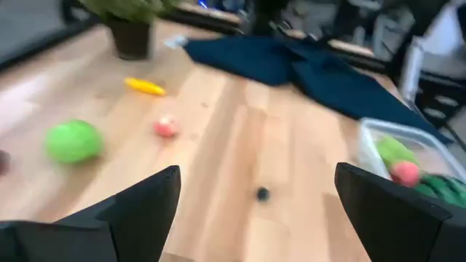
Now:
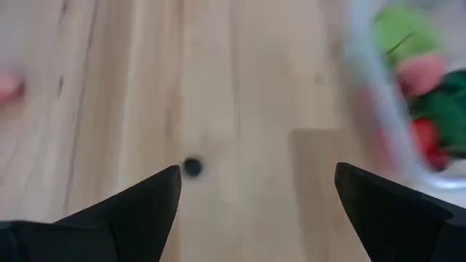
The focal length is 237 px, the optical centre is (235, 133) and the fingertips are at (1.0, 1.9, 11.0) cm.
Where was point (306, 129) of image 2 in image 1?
[331, 194]
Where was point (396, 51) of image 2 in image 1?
[391, 159]
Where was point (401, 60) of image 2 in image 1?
[392, 163]
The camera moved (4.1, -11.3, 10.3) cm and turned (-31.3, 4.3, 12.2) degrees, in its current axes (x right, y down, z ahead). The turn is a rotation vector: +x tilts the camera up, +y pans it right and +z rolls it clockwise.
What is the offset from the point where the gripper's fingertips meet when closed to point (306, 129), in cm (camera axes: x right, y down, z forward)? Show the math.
Match in image 1: (331, 194)
Lens distortion: small
With the camera's turn undone = (331, 194) rotated by (31.3, -4.3, -12.2) degrees = (310, 42)
Disparity in y = 42 - 129 = -87 px
Pixels from centre = 42 - 133 = -91 px
Depth = (focal length · move down - pixels from centre · move ahead) / disparity = (237 · (-11.3) - (-91) · 10.3) / (-87) = (-2678.1 - (-937.3)) / (-87) = -1740.8 / (-87) = 20.0 cm
Right of the camera = (x - centre x) · depth / focal length = (306 - 235) · 20.0 / 237 = 6.0 cm
Down from the camera = (y - centre y) · depth / focal length = (129 - 133) · 20.0 / 237 = -0.3 cm
From the fingertips = (right, down, depth) - fingertips = (6.0, -0.3, 20.0) - (1.0, 1.9, 11.0) = (5.0, -2.2, 9.0) cm
Between the fingers? no
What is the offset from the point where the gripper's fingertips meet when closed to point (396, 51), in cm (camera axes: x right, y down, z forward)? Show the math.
Match in image 1: (391, 159)
Lens distortion: small
With the camera's turn undone = (391, 159) rotated by (31.3, -4.3, -12.2) degrees = (373, -12)
Disparity in y = -12 - 51 = -63 px
Pixels from centre = -12 - 133 = -145 px
Depth = (focal length · move down - pixels from centre · move ahead) / disparity = (237 · (-11.3) - (-145) · 10.3) / (-63) = (-2678.1 - (-1493.5)) / (-63) = -1184.6 / (-63) = 18.8 cm
Right of the camera ≈ 12.9 cm
Down from the camera ≈ -6.7 cm
From the fingertips = (right, down, depth) - fingertips = (12.9, -6.7, 18.8) - (1.0, 1.9, 11.0) = (11.9, -8.6, 7.8) cm
Between the fingers? no
